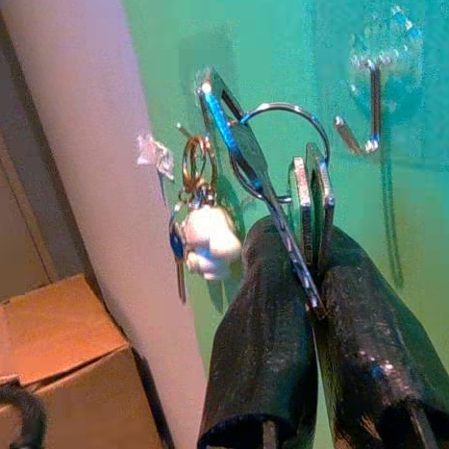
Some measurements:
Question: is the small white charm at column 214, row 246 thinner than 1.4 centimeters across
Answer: No

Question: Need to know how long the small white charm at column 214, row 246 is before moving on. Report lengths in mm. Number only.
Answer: 40

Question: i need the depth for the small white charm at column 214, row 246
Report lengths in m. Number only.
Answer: 0.196

